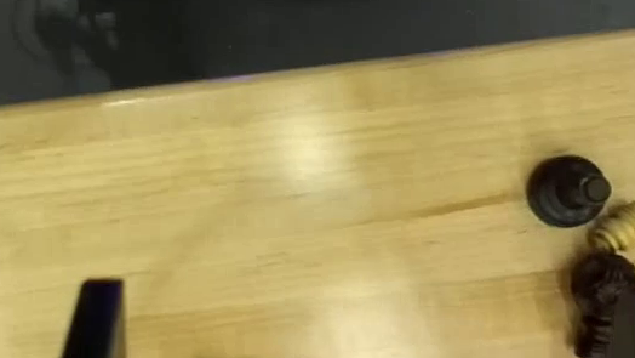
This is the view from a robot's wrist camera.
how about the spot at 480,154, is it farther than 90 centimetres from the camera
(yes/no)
No
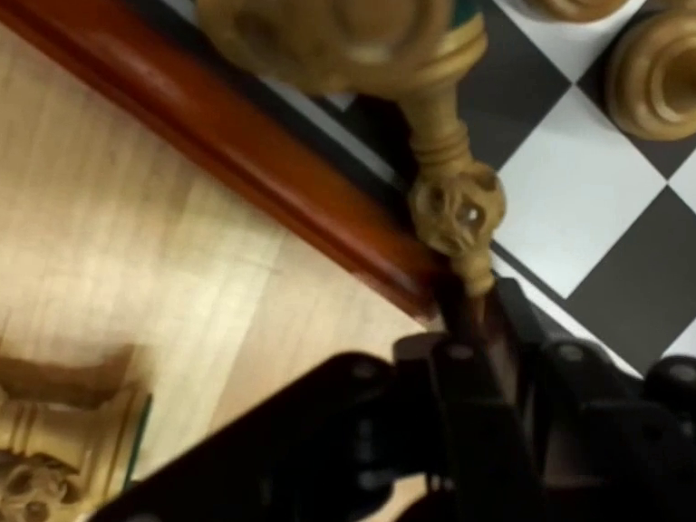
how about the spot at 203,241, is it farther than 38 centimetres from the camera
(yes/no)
No
